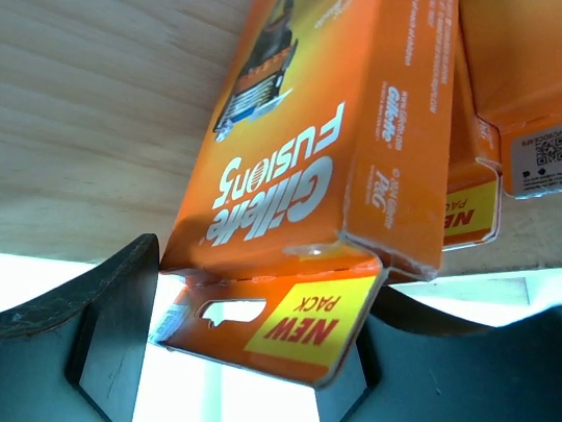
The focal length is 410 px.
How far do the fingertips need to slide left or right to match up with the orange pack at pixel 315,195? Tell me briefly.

2.1 cm to the right to line up with the orange pack at pixel 315,195.

